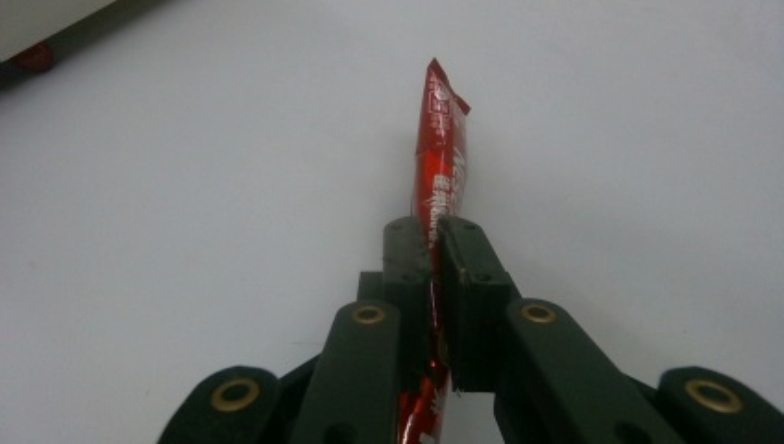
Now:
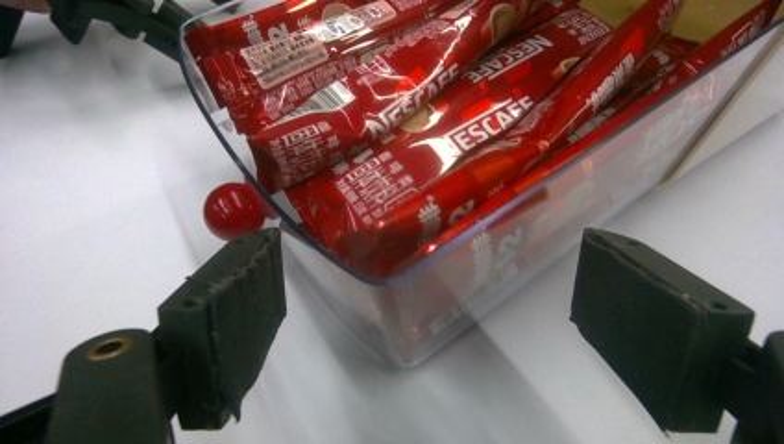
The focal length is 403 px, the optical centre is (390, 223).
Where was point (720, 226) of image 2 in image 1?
[108, 79]
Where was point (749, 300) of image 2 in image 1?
[91, 131]
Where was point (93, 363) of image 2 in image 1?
on the gripper
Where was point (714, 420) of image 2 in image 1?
on the gripper
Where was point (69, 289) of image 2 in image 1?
out of view
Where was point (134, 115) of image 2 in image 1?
out of view
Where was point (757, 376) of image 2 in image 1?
on the gripper
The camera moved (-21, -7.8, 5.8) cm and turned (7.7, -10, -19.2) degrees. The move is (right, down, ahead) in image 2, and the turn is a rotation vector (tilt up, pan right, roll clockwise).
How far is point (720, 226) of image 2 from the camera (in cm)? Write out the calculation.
Match in image 1: (108, 79)
Lens distortion: small
Corrected for the turn = (108, 79) rotated by (-7.7, 10, 19.2) degrees = (256, 84)
Parallax in x = 256 − 720 = -464 px
Pixels from centre = 256 − 390 = -134 px
Depth = (focal length × move right − pixels from centre × move ahead) / parallax = (403 × (-21) − (-134) × 5.8) / (-464) = (-8463 − (-777.2)) / (-464) = -7685.8 / (-464) = 16.6 cm
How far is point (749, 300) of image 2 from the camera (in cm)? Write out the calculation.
Match in image 1: (91, 131)
Lens distortion: small
Corrected for the turn = (91, 131) rotated by (-7.7, 10, 19.2) degrees = (226, 122)
Parallax in x = 226 − 749 = -523 px
Pixels from centre = 226 − 390 = -164 px
Depth = (focal length × move right − pixels from centre × move ahead) / parallax = (403 × (-21) − (-164) × 5.8) / (-523) = (-8463 − (-951.2)) / (-523) = -7511.8 / (-523) = 14.4 cm
